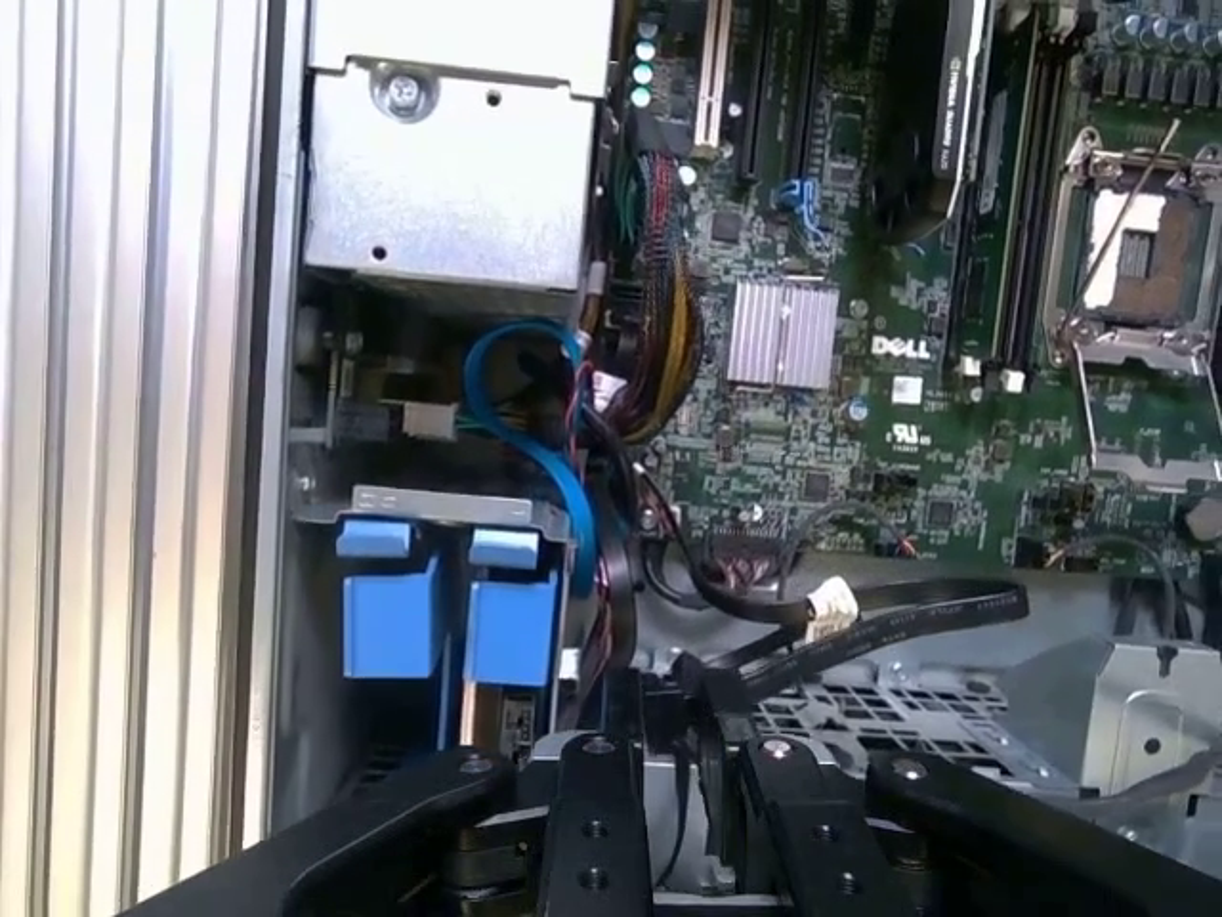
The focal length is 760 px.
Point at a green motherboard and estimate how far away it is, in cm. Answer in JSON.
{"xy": [974, 457], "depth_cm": 33.2}
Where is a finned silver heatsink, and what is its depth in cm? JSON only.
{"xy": [783, 335], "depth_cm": 31.5}
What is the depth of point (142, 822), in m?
0.344
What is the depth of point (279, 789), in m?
0.193
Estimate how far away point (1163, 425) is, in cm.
33.5
